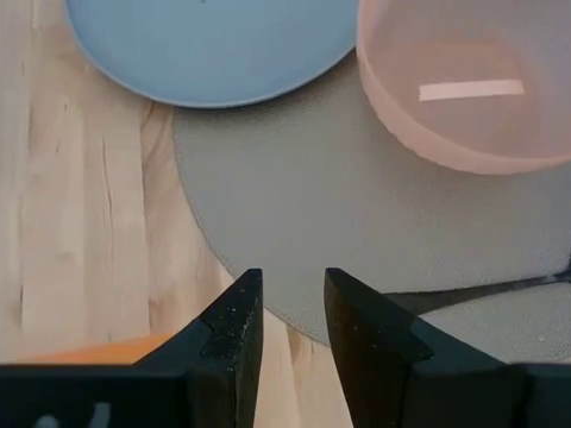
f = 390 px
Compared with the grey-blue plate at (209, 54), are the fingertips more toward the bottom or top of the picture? bottom
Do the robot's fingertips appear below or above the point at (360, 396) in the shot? above
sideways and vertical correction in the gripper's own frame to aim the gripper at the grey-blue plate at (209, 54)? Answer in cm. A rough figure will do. 5 left and 7 up
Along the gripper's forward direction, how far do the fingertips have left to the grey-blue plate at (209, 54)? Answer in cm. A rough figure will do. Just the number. 23
